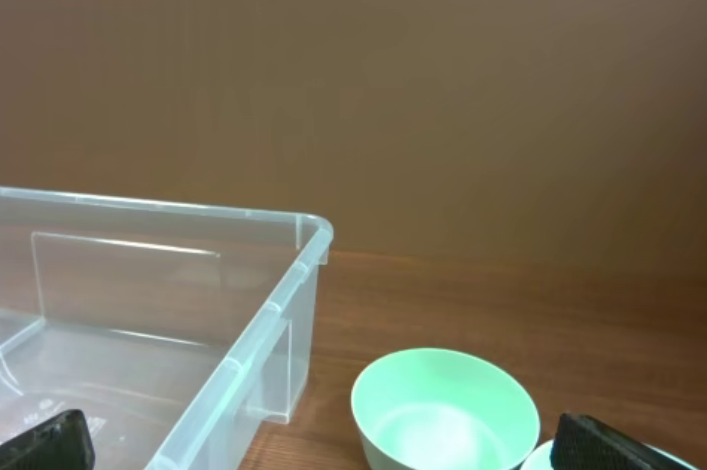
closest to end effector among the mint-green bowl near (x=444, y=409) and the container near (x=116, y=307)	mint-green bowl
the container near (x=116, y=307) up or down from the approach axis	down
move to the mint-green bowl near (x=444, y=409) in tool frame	right: 0.081 m, then down: 0.183 m, then forward: 0.212 m
